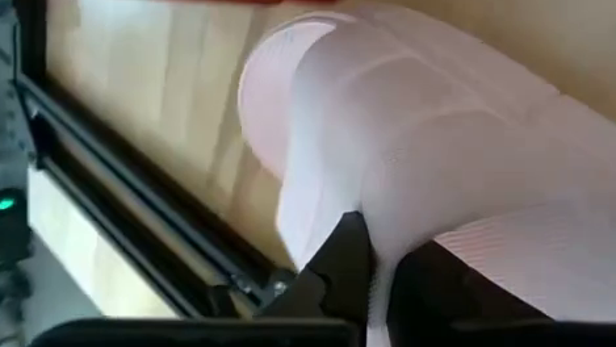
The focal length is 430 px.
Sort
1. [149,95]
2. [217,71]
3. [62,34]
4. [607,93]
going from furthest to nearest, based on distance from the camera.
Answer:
[62,34] > [149,95] > [217,71] > [607,93]

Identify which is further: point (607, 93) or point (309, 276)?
point (607, 93)

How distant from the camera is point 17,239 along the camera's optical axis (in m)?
3.01

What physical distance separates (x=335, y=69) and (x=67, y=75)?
30.2 cm

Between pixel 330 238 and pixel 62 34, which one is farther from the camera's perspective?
pixel 62 34

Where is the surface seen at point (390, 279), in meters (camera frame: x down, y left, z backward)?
(0.019, -0.015, -0.075)

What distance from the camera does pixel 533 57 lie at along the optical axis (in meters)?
0.14

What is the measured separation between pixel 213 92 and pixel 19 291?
3.73m

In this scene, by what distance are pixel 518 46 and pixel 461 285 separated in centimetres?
11.5

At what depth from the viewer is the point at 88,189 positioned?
34.5cm

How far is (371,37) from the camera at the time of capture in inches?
5.70

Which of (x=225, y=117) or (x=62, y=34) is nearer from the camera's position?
(x=225, y=117)

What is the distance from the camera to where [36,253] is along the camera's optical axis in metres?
2.92

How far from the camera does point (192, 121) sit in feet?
0.87

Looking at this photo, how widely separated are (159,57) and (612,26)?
0.24 meters

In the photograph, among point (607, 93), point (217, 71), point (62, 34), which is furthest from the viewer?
point (62, 34)

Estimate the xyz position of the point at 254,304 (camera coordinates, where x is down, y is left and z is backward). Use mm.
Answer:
(71, 29, -236)

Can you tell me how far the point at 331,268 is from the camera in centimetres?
7.2

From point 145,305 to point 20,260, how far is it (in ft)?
11.03

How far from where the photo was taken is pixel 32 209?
465 millimetres

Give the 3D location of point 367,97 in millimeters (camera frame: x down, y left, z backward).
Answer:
(-22, -18, -125)

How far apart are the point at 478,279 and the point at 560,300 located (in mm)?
90

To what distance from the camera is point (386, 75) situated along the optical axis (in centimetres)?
13.1
